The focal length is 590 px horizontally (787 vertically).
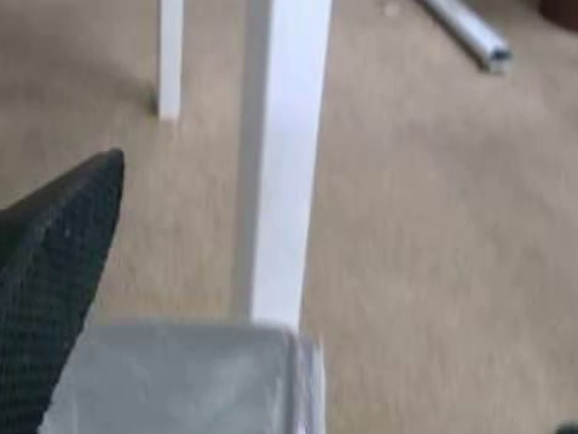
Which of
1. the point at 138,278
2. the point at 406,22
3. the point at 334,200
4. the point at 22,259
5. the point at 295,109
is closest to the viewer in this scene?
the point at 22,259

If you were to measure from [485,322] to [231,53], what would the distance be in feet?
1.943

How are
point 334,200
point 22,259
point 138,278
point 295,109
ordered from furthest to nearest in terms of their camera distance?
1. point 334,200
2. point 138,278
3. point 295,109
4. point 22,259

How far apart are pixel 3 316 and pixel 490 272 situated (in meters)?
0.692

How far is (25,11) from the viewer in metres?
1.049

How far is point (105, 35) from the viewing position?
102.9 cm

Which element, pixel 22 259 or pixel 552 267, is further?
pixel 552 267

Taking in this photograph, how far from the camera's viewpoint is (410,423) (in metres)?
0.555

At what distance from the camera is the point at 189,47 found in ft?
3.414

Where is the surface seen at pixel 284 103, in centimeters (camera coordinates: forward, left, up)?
(28.9, 0.2, 4.2)

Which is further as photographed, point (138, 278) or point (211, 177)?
point (211, 177)

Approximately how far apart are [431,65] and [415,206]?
40.2 centimetres

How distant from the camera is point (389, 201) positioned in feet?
2.606

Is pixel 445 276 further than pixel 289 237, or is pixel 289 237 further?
pixel 445 276

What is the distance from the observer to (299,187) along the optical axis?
0.310 meters

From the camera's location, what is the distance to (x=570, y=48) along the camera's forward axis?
1.296 m

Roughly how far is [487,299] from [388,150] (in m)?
0.265

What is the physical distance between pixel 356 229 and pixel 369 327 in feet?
0.453

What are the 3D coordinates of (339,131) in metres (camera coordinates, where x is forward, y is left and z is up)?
(0.905, -0.079, 0.100)

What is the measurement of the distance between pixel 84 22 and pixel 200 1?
23.6 cm

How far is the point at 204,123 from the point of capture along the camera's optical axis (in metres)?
0.878

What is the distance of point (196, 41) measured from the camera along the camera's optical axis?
1.059 m

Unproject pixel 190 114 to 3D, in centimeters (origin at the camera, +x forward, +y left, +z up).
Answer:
(88.9, 14.7, 11.7)
